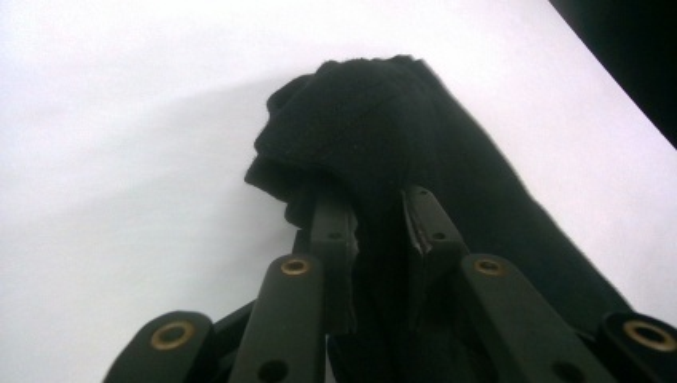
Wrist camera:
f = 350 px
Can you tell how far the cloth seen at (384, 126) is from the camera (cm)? Depth: 10.8cm.
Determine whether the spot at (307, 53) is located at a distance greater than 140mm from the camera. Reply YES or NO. YES
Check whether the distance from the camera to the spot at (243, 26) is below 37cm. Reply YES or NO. YES
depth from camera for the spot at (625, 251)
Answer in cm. Close to 25.1cm.
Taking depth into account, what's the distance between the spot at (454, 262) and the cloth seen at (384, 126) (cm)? Best guess: 4.9cm.
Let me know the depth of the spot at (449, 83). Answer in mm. Somewhere near 256mm.
